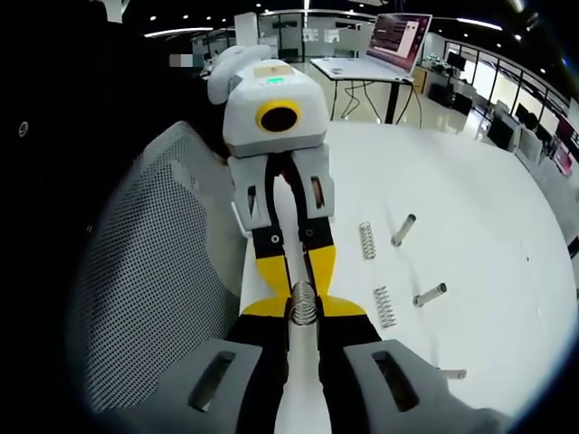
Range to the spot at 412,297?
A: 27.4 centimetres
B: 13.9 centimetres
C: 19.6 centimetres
C: 19.6 centimetres
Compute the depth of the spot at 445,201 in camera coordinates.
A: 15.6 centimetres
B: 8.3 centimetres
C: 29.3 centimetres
C: 29.3 centimetres
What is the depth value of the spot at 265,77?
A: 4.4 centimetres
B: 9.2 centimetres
B: 9.2 centimetres
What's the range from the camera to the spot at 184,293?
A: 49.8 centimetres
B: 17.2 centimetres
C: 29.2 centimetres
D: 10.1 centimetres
B: 17.2 centimetres
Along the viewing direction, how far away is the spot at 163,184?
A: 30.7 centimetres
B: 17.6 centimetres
B: 17.6 centimetres
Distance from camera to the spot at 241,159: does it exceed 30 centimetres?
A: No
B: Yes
A: No
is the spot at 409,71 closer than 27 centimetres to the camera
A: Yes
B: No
B: No
